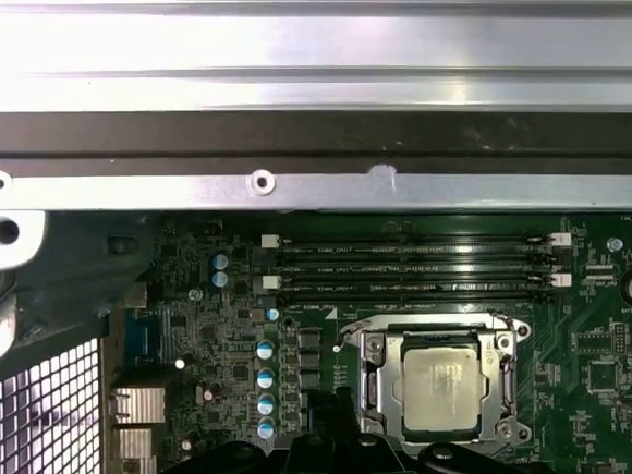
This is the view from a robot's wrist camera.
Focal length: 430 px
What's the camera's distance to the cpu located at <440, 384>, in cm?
22.4 centimeters
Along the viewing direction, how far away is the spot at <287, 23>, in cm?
25.5 centimeters
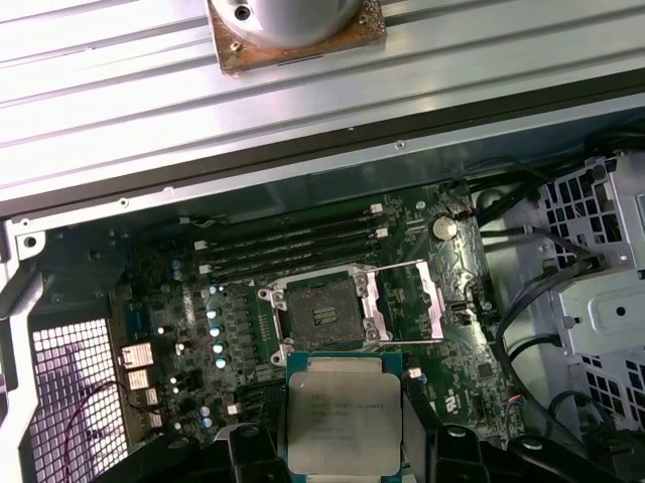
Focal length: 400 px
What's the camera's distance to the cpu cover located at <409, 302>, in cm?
33.5 centimeters
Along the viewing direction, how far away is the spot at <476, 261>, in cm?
33.7 centimeters
